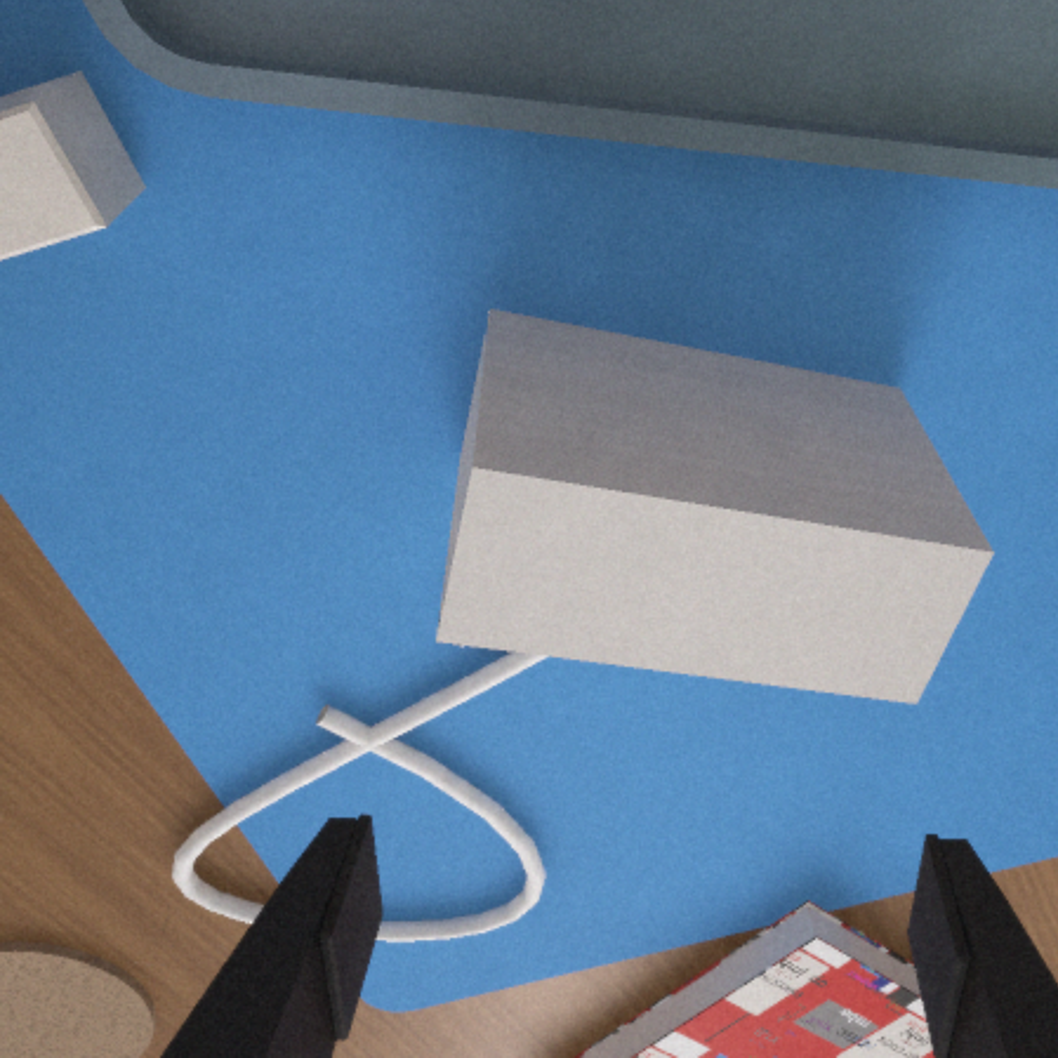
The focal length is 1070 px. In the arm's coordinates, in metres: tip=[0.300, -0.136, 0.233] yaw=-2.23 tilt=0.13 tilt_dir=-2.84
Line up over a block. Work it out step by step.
Block: at (703, 517)
Spot straight below the gripper: (591, 245)
Gap right in the image ≈ 0.022 m
Gap up in the image ≈ -0.033 m
Image right, in the arm's axes = (cos(yaw), sin(yaw)) = (cos(-2.23), sin(-2.23)) = (-0.612, -0.790)
Image up, in the arm's axes = (-sin(yaw), cos(yaw)) = (0.790, -0.612)
Move = gap right · image right + gap up · image up = 0.022 · (-0.612, -0.790) + (-0.033) · (0.790, -0.612) = (-0.040, 0.003) m
Goal = tip + move = (0.300, -0.136) + (-0.040, 0.003) = (0.260, -0.133) m
Length of the move = √((-0.040)² + 0.003²) = 0.040 m
Lined up before moving (within 0.02 m)? 0.040 ≥ 0.02, so no
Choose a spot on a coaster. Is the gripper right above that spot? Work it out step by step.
Coaster: at (69, 1004)
Spot straight below the gripper: (591, 245)
Gap right in the image ≈ -0.209 m
Gap up in the image ≈ -0.318 m
Image right, in the arm's axes = (cos(yaw), sin(yaw)) = (cos(-2.23), sin(-2.23)) = (-0.612, -0.790)
Image up, in the arm's axes = (-sin(yaw), cos(yaw)) = (0.790, -0.612)
Move = gap right · image right + gap up · image up = -0.209 · (-0.612, -0.790) + (-0.318) · (0.790, -0.612) = (-0.123, 0.360) m
Goal = tip + move = (0.300, -0.136) + (-0.123, 0.360) = (0.177, 0.224) m
Length of the move = √((-0.123)² + 0.360²) = 0.380 m
Lined up (within 0.02 m)? 0.380 ≥ 0.02, so no
